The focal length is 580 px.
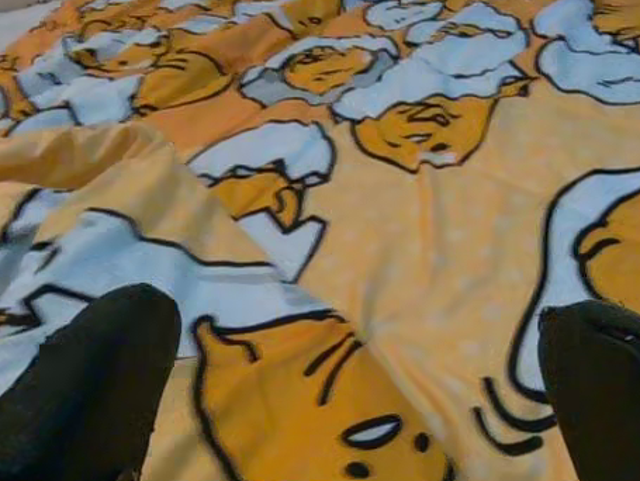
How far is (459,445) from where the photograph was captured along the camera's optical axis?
10.58 inches

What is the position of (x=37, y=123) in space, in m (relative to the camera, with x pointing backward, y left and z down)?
(-0.571, 0.278, -0.115)

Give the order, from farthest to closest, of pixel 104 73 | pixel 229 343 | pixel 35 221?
pixel 104 73 → pixel 35 221 → pixel 229 343

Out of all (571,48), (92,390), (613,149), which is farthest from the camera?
(571,48)

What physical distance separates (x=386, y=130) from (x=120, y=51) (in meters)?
0.500

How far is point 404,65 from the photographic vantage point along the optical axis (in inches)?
24.07

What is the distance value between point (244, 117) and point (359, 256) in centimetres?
26.0

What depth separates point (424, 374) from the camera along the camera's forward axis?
296mm

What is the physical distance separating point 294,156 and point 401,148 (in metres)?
0.089

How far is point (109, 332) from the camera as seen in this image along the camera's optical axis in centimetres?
7.8

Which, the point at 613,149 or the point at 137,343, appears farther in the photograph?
the point at 613,149

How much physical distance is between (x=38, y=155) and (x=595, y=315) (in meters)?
0.453

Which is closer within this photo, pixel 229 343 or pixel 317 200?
pixel 229 343

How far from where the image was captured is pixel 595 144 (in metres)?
0.424

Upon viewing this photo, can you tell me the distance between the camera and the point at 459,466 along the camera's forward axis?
0.261 m

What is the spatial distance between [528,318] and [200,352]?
0.581 feet

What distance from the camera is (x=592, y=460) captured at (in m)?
0.083

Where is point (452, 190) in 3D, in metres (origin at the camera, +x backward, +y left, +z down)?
(-0.415, -0.094, -0.035)

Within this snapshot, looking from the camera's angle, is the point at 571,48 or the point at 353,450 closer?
the point at 353,450

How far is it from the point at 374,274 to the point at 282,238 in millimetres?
81

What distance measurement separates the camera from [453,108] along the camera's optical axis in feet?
1.686

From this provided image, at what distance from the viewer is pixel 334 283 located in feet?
1.181

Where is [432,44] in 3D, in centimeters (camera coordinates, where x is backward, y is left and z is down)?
(-64.7, -12.3, -21.4)
